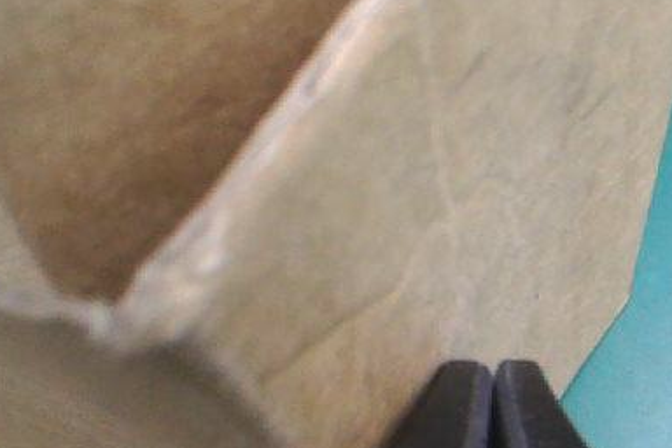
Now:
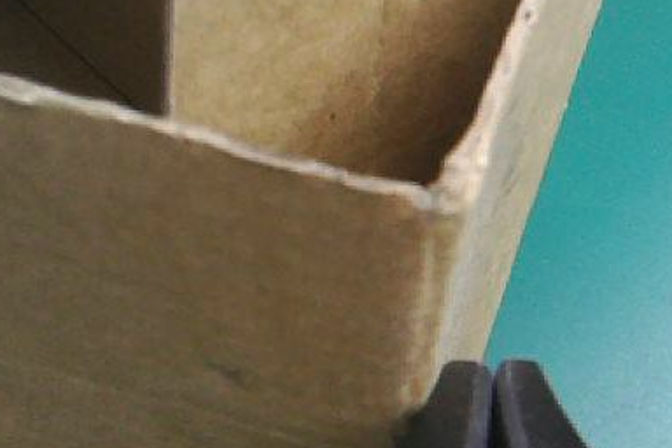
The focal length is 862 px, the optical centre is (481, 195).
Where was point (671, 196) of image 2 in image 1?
out of view
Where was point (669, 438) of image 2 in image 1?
out of view
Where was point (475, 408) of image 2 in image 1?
on the gripper
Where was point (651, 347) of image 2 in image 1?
out of view
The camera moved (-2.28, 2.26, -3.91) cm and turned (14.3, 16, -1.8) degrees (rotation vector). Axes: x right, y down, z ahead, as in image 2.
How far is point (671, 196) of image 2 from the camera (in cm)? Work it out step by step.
Same point in image 1: out of view, so can't triangulate
Depth ≈ 34.6 cm
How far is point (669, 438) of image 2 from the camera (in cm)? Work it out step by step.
Same point in image 1: out of view, so can't triangulate
Depth ≈ 27.6 cm
